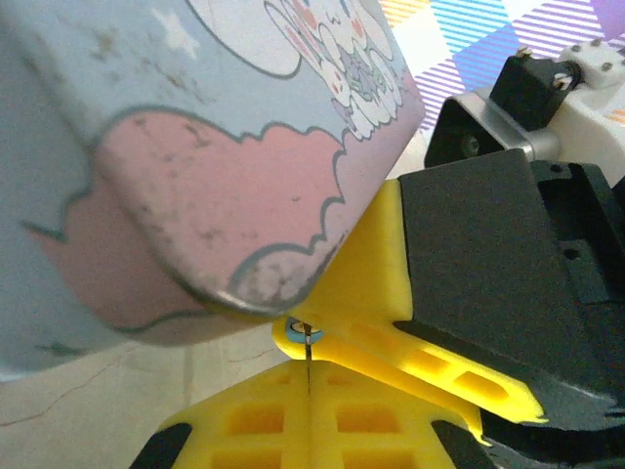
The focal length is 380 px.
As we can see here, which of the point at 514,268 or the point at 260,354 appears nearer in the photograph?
the point at 514,268

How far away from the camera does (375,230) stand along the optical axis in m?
0.08

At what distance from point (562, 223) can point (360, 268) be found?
0.06 meters

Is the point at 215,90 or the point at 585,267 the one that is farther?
the point at 585,267

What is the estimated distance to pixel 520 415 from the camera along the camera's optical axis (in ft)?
0.25

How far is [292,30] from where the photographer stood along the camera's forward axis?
0.07 meters

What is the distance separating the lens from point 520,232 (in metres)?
0.08

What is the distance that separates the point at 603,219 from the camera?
0.291 feet

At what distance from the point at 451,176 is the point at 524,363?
4.3 centimetres

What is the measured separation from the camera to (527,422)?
79mm

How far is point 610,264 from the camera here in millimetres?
83

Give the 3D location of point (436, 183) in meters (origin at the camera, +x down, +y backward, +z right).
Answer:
(-0.012, -0.088, 0.030)

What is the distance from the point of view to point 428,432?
0.198ft

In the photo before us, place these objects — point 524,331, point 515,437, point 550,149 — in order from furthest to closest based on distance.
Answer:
point 550,149 > point 515,437 > point 524,331

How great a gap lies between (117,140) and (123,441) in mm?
88

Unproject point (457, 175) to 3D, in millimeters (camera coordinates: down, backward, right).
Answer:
(-14, -90, 35)

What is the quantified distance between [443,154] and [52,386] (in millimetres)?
155
